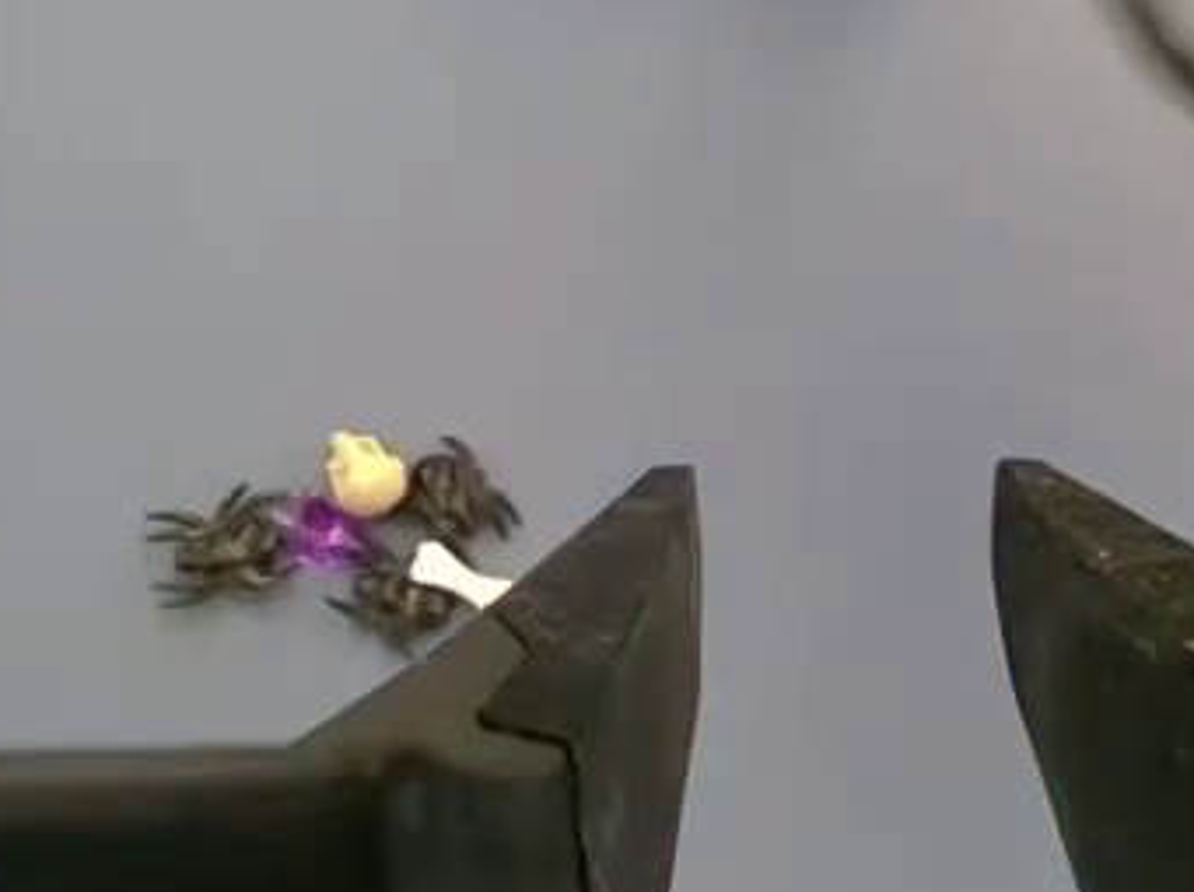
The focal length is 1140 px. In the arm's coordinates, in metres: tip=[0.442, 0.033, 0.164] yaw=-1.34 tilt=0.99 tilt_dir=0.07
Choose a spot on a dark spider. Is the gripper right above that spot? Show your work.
Dark spider: pixel (225, 547)
Going straight down, the gripper lands at: (610, 864)
Gap right in the picture ≈ -0.091 m
Gap up in the picture ≈ 0.060 m
Picture right, in the arm's axes = (cos(yaw), sin(yaw)) = (cos(-1.34), sin(-1.34)) = (0.229, -0.973)
Picture up, in the arm's axes = (-sin(yaw), cos(yaw)) = (0.973, 0.229)
Move = gap right * picture right + gap up * picture up = -0.091 * (0.229, -0.973) + 0.060 * (0.973, 0.229) = (0.038, 0.102) m
Target = tip + move = (0.442, 0.033) + (0.038, 0.102) = (0.480, 0.135) m
Length of the move = sqrt(0.038^2 + 0.102^2) = 0.109 m
Lined up (within 0.02 m)? 0.109 >= 0.02, so no
